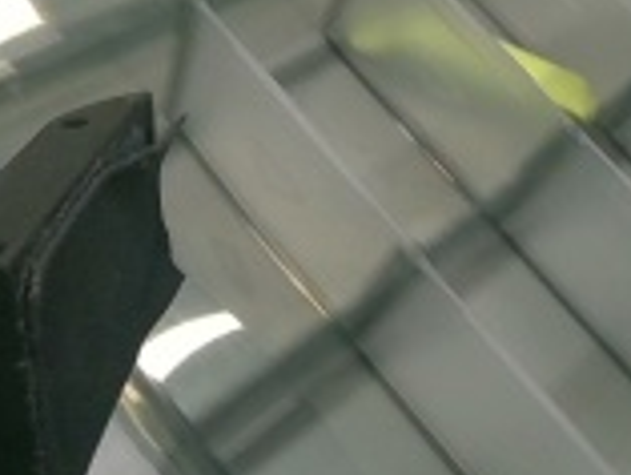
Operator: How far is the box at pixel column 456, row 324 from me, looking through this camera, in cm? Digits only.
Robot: 15
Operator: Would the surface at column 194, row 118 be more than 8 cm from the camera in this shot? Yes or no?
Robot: yes
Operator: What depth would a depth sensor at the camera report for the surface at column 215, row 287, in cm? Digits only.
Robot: 19
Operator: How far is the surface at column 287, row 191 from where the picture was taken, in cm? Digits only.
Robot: 17
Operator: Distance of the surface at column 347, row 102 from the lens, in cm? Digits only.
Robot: 21
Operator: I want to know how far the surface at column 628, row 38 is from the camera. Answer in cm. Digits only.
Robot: 21
